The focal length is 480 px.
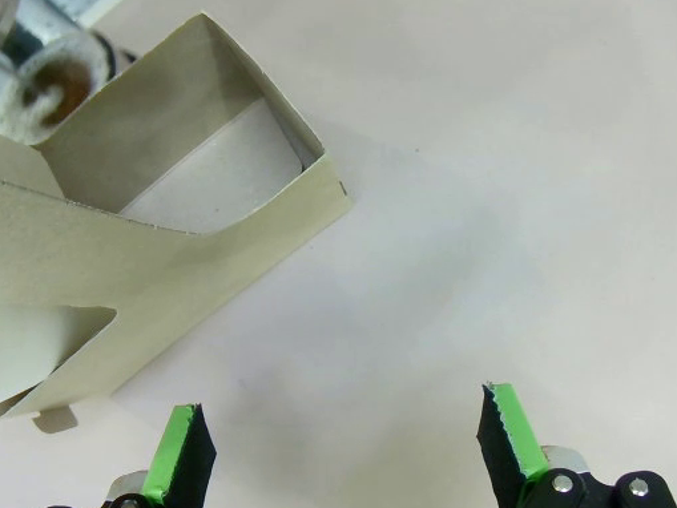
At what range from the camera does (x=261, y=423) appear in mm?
240

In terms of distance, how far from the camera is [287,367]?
241 mm

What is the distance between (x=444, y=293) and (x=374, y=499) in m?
0.11

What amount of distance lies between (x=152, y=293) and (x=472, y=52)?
0.683ft

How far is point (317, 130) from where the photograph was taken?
25.5cm

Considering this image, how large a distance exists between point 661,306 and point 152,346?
27.0cm

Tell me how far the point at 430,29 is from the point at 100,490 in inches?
13.31

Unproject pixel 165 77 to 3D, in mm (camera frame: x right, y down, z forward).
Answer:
(-75, -78, 193)

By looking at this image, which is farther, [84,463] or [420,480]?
[84,463]

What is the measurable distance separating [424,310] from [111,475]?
209 millimetres

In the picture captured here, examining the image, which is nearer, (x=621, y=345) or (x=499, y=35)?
(x=621, y=345)

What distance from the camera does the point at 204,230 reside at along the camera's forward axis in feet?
0.84

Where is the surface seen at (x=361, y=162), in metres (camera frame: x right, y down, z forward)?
(0.012, -0.048, 0.250)

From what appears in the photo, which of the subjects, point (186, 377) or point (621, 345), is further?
point (186, 377)

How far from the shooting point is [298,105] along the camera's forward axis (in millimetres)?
258

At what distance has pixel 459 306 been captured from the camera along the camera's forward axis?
0.765 ft

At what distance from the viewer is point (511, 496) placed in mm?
100

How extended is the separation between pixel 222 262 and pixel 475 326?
0.12m

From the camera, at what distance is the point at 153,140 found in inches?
8.96

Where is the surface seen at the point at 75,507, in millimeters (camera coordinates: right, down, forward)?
(-171, 162, 248)

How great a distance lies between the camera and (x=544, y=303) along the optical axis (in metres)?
0.23
